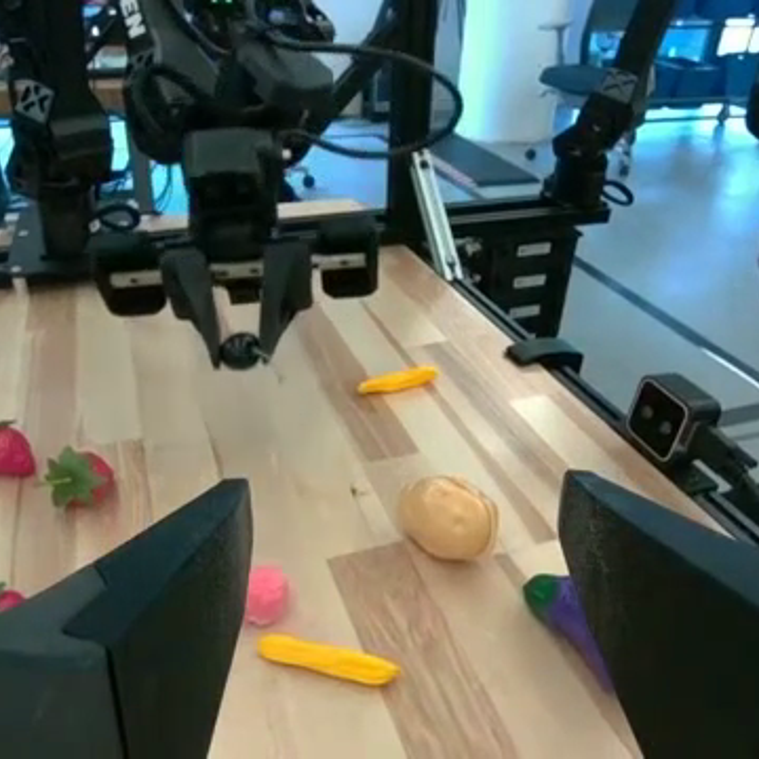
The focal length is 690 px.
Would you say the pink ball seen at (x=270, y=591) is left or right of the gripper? left
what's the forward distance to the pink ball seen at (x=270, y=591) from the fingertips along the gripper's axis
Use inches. about 7.3in
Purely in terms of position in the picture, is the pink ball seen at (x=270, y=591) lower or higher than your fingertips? lower
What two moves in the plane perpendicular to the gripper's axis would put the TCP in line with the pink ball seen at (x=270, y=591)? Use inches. 1.8in left, 6.1in down
